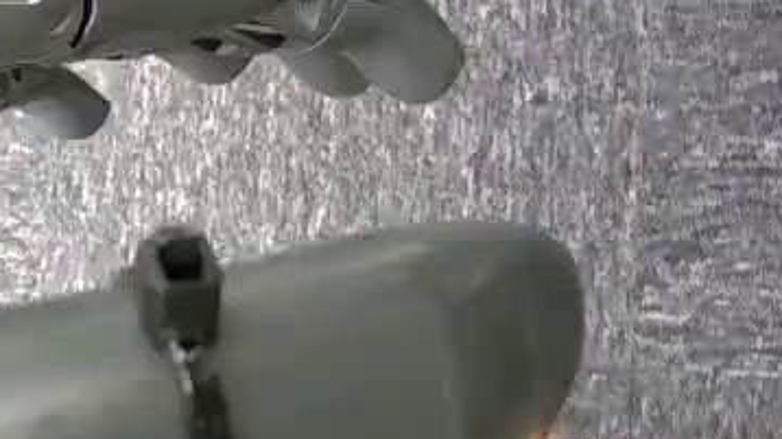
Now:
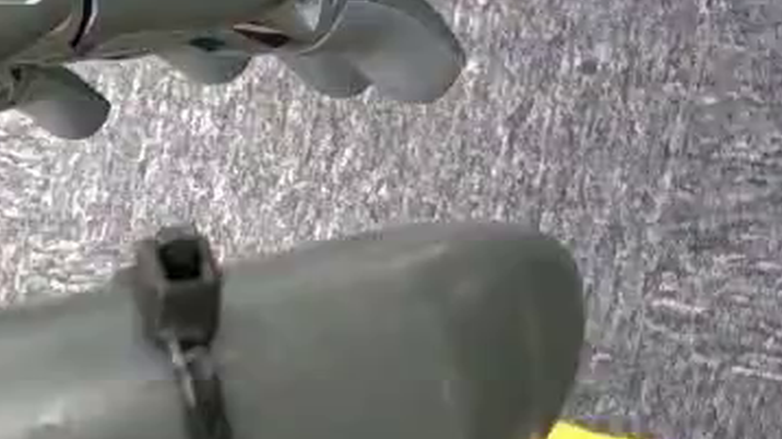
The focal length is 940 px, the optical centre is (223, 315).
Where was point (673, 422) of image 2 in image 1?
[678, 433]
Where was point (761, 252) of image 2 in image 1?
[735, 254]
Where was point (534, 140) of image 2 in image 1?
[498, 176]
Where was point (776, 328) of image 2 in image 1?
[764, 326]
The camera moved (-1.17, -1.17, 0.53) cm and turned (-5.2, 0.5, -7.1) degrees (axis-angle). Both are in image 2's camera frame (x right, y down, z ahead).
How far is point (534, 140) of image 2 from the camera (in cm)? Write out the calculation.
Same point in image 1: (498, 176)
Lens distortion: small
Without the rotation = (498, 176) rotated by (5.2, -0.5, 7.1) degrees = (514, 123)
Shift in x = 514 - 534 = -20 px
Pixels from centre = 514 - 223 = 291 px
Depth = (focal length * move right - pixels from centre * move ahead) / shift = (940 * (-1.17) - 291 * 0.53) / (-20) = (-1099.8 - 154.23) / (-20) = -1254.03 / (-20) = 62.7 cm
